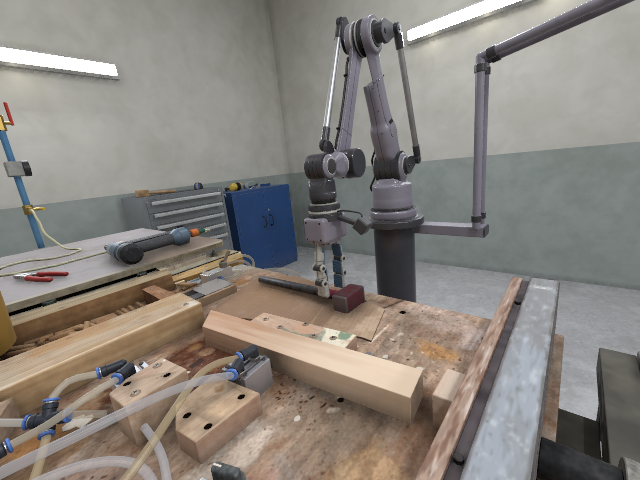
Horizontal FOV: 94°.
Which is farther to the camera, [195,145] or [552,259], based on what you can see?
[195,145]

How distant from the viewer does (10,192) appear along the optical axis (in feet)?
6.566

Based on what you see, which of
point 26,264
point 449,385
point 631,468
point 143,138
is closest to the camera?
point 631,468

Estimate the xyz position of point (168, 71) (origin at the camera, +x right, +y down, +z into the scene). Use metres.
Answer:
(-1.371, -1.524, 2.696)

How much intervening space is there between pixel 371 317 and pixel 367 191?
280.3cm

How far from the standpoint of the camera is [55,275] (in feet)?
2.739

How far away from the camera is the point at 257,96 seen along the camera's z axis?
3452 millimetres

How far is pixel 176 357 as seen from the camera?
50.0cm

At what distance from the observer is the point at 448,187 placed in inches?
106.13

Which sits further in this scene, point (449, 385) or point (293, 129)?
point (293, 129)

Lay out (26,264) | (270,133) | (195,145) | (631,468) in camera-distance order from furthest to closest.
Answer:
(270,133), (195,145), (26,264), (631,468)

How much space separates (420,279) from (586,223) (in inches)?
48.59

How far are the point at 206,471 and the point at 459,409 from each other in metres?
0.255

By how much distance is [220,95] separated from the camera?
310.0 centimetres

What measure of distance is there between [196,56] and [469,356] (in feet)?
11.245

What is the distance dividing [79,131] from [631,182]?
389.9cm

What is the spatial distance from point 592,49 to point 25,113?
3778 millimetres

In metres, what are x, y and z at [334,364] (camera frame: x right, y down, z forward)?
(0.019, 0.161, 0.385)

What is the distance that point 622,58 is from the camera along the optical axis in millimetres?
1851

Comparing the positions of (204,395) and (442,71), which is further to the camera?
(442,71)

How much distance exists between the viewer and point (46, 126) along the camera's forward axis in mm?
2110

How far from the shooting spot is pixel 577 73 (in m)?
1.992

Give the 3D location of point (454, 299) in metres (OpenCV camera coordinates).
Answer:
(0.998, 0.441, 2.211)
